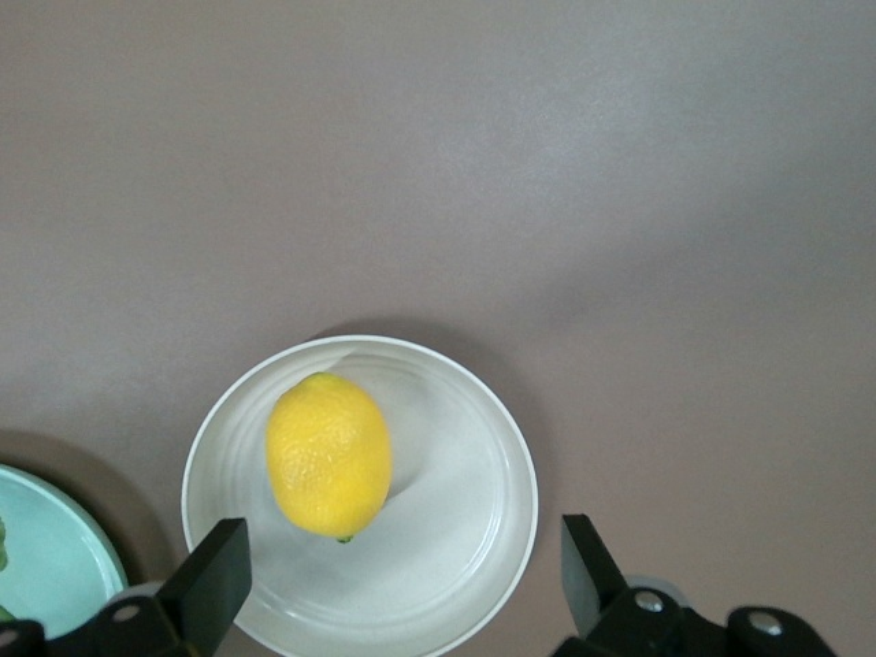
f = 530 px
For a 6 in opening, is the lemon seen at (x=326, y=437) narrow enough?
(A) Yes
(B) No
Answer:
A
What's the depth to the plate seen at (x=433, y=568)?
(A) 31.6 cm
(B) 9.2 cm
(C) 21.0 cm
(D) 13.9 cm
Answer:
A
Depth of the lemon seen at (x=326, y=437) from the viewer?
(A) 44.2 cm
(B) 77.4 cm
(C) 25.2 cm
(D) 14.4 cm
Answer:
C
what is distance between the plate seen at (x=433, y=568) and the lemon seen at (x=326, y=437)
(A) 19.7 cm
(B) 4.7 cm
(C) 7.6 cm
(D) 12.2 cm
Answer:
D
